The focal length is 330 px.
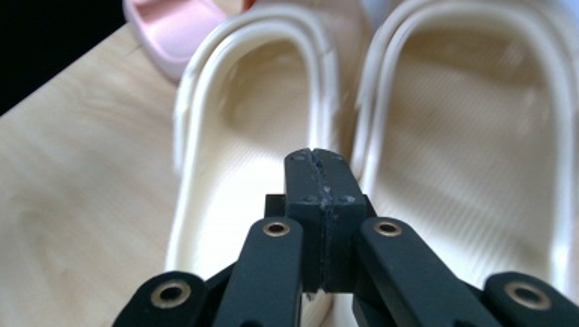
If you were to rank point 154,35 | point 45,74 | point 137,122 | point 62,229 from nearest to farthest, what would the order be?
point 62,229, point 137,122, point 154,35, point 45,74

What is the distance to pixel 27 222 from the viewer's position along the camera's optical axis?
272 millimetres

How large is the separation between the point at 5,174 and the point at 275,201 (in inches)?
13.98

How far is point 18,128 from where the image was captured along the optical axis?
355 mm

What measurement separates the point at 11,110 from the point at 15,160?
98mm

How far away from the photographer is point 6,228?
0.274 metres

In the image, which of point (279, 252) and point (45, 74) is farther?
point (45, 74)

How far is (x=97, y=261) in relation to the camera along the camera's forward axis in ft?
0.769

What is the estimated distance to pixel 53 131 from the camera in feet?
1.109

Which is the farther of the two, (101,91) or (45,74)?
(45,74)

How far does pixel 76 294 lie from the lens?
0.730 feet

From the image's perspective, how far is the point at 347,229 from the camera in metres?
0.079

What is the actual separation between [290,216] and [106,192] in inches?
9.69

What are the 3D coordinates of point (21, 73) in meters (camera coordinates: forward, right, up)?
(0.440, -0.367, 0.124)

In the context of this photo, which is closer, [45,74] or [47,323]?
[47,323]

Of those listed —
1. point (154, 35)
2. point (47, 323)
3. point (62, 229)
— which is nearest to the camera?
point (47, 323)

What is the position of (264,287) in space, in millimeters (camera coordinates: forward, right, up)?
(56, -4, -21)

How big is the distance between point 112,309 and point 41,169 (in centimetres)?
17.9

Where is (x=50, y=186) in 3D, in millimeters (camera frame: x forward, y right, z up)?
(291, -215, -20)

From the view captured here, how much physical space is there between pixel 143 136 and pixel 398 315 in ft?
0.965

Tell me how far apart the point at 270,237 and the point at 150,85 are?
12.87 inches

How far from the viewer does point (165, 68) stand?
1.112 feet

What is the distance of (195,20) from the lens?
0.352 metres
